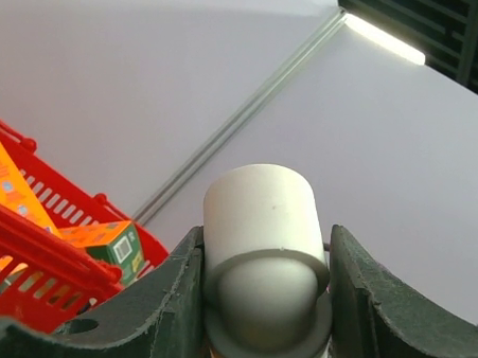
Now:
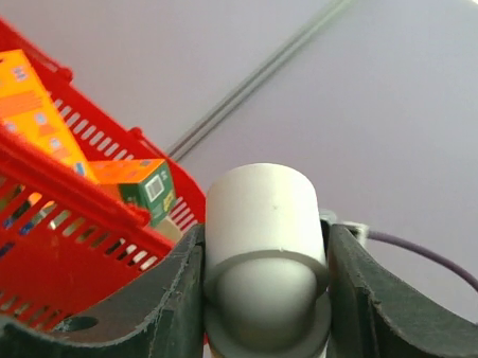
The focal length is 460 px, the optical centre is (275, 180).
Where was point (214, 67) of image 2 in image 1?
[174, 133]
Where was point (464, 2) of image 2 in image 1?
[403, 62]
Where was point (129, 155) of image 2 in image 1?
[94, 220]
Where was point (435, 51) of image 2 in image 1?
[381, 106]
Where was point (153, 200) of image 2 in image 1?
[122, 261]
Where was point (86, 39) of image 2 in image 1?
[48, 112]
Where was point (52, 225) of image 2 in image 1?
[22, 288]
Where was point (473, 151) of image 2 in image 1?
[426, 195]
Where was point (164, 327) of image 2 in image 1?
on the gripper
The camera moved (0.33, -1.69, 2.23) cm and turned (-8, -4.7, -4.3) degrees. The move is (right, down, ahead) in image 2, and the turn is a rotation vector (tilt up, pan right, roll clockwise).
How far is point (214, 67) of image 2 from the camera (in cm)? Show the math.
In image 1: (174, 133)
Lens distortion: small
Corrected for the turn = (174, 133) rotated by (8, 4.7, 4.3) degrees = (217, 62)
Disparity in y = 62 − 67 = -5 px, too small to triangulate
Estimated depth ≈ 95.3 cm
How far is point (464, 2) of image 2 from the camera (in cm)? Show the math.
In image 1: (403, 62)
Lens distortion: small
Corrected for the turn = (403, 62) rotated by (8, 4.7, 4.3) degrees = (464, -2)
Disparity in y = -2 − 2 = -4 px, too small to triangulate
Estimated depth ≈ 98.5 cm
